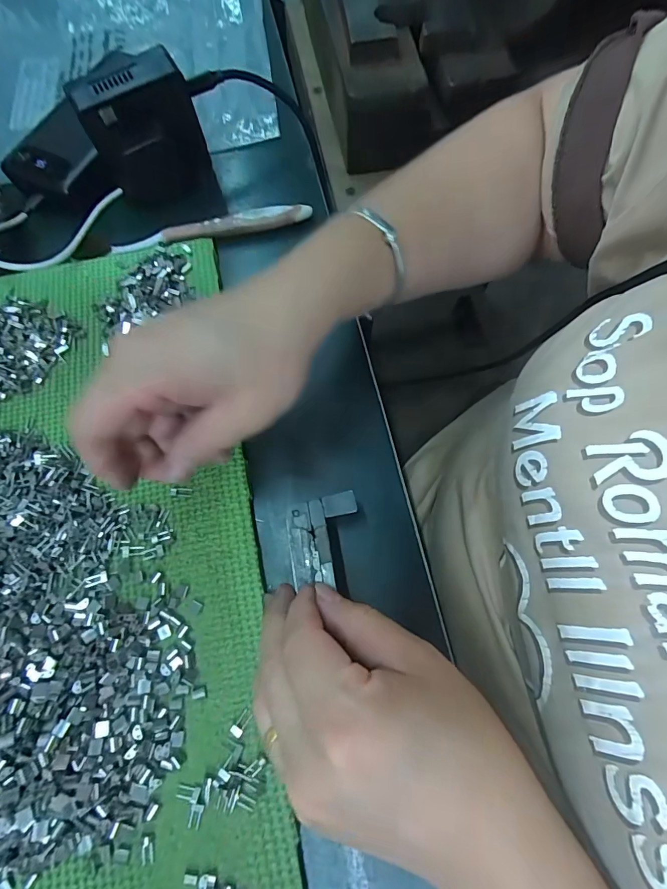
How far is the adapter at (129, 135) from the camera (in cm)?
30.4
